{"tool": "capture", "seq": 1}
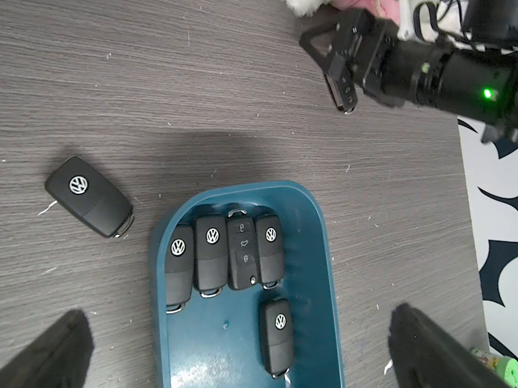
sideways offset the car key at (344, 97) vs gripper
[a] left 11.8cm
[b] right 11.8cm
[b]
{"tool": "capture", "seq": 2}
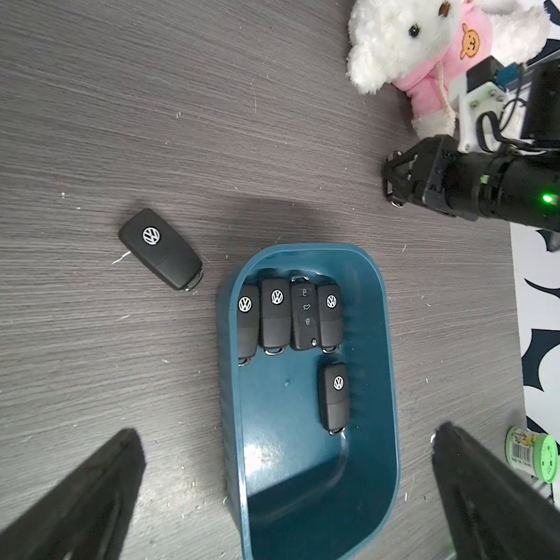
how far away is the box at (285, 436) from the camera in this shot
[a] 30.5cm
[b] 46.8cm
[a]
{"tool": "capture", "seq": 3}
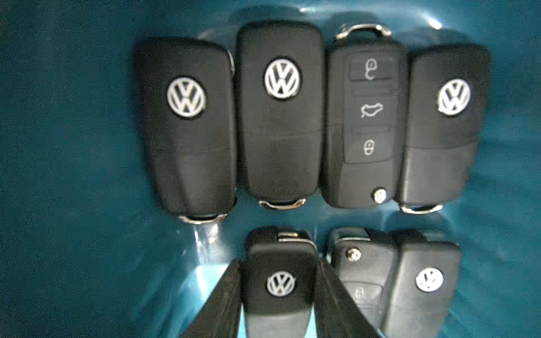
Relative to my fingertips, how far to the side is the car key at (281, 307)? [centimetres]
right 0.3cm
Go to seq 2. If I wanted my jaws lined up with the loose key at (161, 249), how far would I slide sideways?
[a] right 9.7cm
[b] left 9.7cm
[b]
